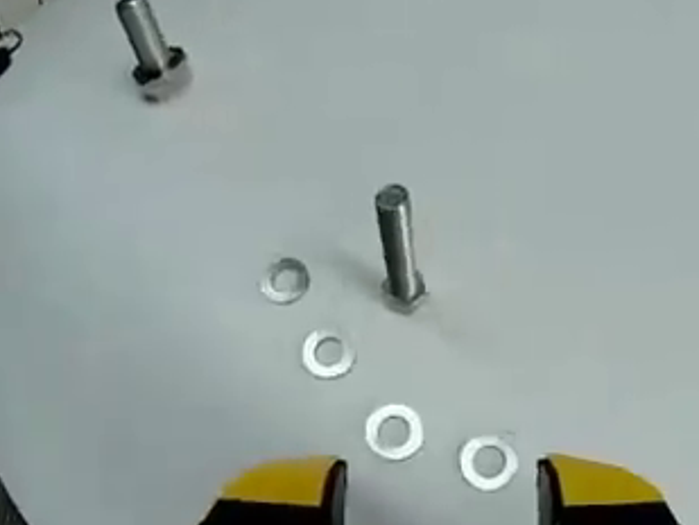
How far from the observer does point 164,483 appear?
154 mm

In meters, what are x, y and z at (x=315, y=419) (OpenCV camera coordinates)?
(-0.013, 0.054, 0.158)

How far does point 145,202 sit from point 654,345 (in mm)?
235

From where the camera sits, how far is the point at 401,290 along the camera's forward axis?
16.7 centimetres

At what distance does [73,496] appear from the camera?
0.507 feet

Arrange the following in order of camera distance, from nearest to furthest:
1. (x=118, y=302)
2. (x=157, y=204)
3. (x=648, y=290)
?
(x=648, y=290) < (x=118, y=302) < (x=157, y=204)

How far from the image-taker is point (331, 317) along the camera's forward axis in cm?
17.7

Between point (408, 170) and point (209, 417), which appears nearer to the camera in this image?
point (209, 417)

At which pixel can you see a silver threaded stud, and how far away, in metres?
(397, 247), 0.142 metres

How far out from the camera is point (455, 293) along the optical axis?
0.568 feet

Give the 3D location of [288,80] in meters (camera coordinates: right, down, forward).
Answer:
(-0.036, -0.101, 0.252)

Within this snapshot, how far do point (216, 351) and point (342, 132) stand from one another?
0.117m

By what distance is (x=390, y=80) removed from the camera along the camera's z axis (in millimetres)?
240

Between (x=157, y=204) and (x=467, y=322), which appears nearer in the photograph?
(x=467, y=322)

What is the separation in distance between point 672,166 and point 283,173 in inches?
7.29

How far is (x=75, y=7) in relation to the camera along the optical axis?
0.400 meters

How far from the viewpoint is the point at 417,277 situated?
0.168m
